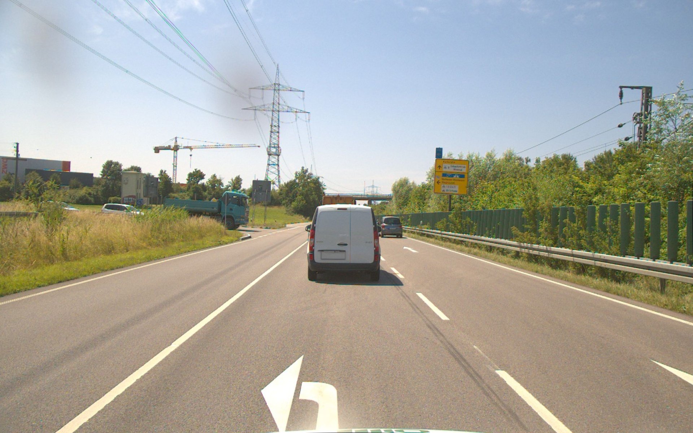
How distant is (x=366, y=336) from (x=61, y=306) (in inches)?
216

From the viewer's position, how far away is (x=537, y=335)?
7720 mm

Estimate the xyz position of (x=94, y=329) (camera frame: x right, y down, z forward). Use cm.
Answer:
(-345, 149, 780)

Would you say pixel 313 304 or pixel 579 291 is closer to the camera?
pixel 313 304

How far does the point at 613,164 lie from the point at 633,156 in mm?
2159

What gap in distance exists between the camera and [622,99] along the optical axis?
31295mm

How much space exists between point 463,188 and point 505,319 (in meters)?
34.9

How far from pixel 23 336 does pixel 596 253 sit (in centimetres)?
1276

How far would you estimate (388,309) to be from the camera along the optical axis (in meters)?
9.81

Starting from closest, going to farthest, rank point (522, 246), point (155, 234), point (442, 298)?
1. point (442, 298)
2. point (522, 246)
3. point (155, 234)

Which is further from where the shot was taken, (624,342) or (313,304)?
(313,304)

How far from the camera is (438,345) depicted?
7.06m

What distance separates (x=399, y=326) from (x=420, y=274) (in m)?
7.65

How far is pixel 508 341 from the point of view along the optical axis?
7242 millimetres

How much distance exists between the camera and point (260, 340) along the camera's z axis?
23.7 ft

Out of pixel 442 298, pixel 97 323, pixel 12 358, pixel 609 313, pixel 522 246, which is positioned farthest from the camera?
pixel 522 246

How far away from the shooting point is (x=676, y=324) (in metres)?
8.78

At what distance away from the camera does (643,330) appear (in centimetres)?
830

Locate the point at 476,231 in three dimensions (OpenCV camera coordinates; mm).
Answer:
(6201, 893, 29073)

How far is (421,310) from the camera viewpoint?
975 cm

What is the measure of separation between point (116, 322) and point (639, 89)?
30.9 meters

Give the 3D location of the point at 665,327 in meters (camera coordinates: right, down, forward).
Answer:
(4.57, 1.59, 8.51)
